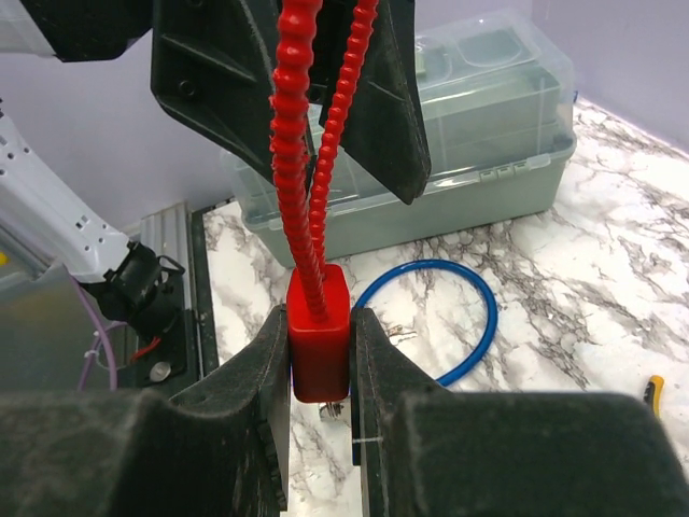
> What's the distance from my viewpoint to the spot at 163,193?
32in
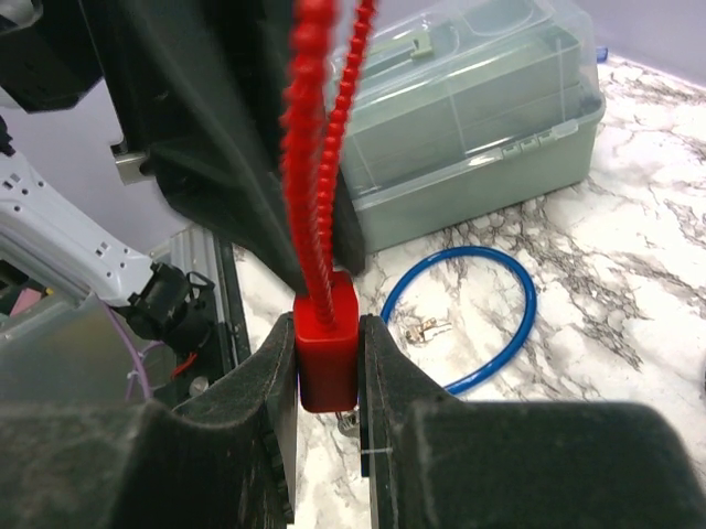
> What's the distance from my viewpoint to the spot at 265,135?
6in
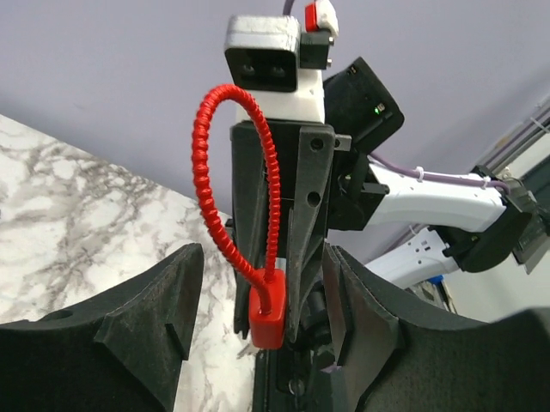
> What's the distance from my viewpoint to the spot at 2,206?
21in
